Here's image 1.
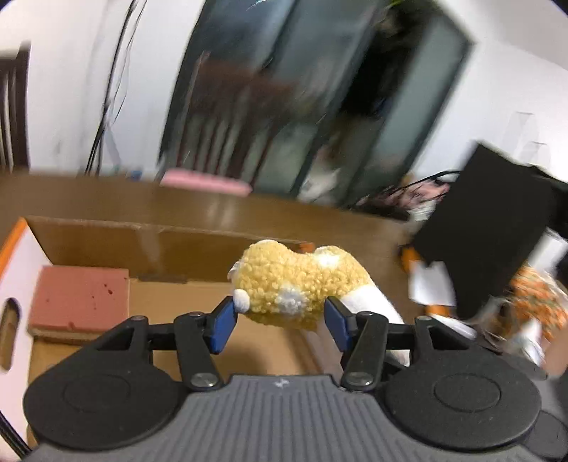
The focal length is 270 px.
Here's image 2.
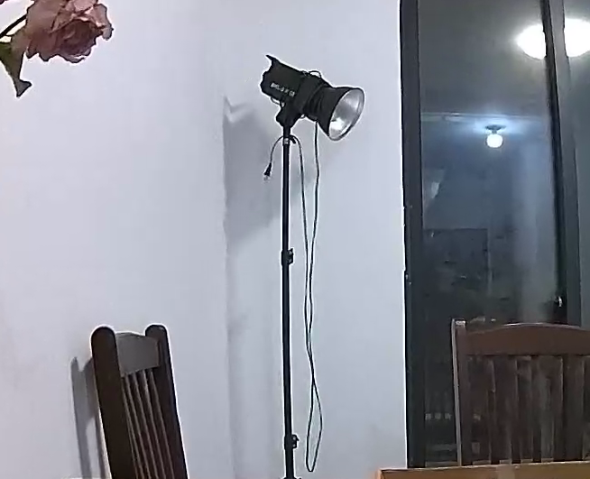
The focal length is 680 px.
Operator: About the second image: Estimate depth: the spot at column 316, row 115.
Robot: About 207 cm.
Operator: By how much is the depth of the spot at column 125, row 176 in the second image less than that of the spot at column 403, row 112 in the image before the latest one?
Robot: 73 cm.
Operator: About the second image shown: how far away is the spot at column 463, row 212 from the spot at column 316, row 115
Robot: About 69 cm.
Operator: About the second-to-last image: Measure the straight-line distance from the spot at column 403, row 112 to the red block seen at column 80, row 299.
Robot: About 260 cm.
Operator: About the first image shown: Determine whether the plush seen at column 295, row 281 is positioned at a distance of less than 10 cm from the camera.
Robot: No.
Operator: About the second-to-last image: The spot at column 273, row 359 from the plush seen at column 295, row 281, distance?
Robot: About 15 cm.
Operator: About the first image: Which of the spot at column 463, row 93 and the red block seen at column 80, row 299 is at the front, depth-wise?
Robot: The red block seen at column 80, row 299.
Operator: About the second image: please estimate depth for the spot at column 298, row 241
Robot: About 230 cm.
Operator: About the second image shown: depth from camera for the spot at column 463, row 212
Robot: About 240 cm.
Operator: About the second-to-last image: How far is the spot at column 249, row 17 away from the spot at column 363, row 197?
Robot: About 198 cm.
